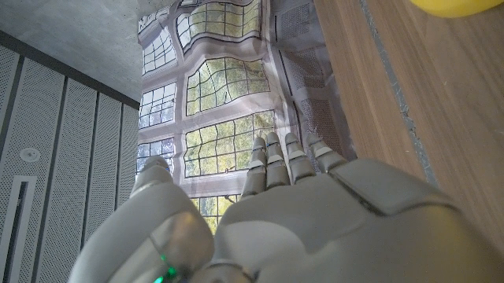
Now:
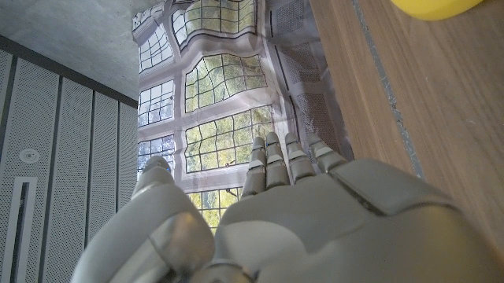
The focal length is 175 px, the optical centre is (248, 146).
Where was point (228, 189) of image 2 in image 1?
[227, 196]
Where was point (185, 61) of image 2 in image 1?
[188, 64]
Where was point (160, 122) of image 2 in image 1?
[160, 124]
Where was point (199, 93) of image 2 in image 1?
[201, 97]
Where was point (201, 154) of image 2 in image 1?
[200, 158]
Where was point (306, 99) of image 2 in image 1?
[310, 105]
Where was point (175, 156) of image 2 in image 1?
[174, 160]
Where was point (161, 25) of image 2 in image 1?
[165, 28]
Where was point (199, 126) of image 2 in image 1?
[200, 130]
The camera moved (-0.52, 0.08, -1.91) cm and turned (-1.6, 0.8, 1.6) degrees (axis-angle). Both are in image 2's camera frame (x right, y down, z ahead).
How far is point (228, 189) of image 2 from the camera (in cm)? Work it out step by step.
Match in image 1: (227, 196)
Lens distortion: small
Corrected for the turn = (227, 196) rotated by (1.6, -0.8, -1.6) degrees = (226, 191)
Disparity in x = 226 - 228 = -2 px, too small to triangulate
Depth ~ 55.9 cm
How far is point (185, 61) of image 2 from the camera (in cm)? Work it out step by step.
Match in image 1: (188, 64)
Lens distortion: small, but non-square pixels can throw off triangulation
Depth ~ 73.5 cm
